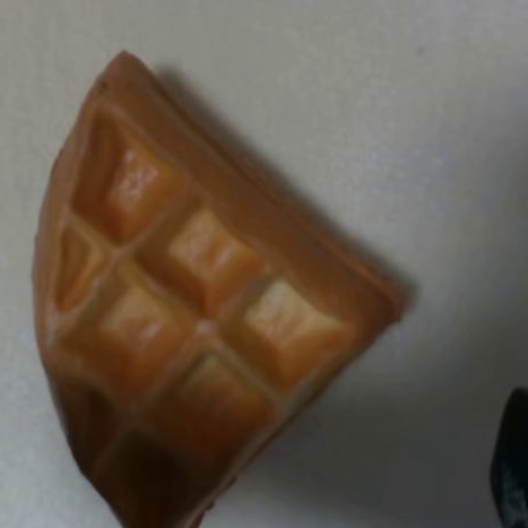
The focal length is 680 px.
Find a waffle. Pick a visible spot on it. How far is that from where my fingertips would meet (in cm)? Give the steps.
Where the fingertips would meet: at (208, 440), depth ≈ 12.4 cm
Waffle: at (199, 309), depth ≈ 14.3 cm
Ahead = object depth − fingertip depth = 14.3 − 12.4 = 1.9 cm
Right of the fingertips ≈ -0.1 cm
Down from the fingertips ≈ -2.3 cm
Total distance = √(ahead² + right² + down²) = √(1.9² + (-0.1)² + (-2.3)²) = 3.0 cm
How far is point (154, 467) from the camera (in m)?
0.146
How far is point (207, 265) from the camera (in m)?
0.141
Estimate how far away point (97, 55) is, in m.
0.166
